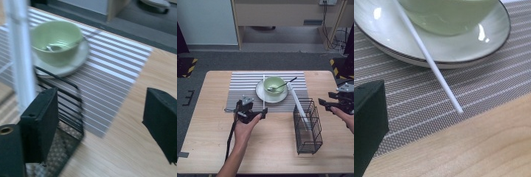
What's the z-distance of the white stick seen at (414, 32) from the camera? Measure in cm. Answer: 20.3 cm
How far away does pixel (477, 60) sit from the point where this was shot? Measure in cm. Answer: 20.6 cm
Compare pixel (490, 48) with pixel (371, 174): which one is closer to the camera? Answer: Pixel (371, 174)
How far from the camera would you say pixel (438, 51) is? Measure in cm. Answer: 23.7 cm
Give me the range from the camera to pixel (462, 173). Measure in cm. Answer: 17.5 cm
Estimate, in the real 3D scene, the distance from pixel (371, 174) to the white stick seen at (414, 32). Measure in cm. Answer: 12.3 cm
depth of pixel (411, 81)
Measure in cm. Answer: 21.8 cm
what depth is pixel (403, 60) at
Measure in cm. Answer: 20.0 cm
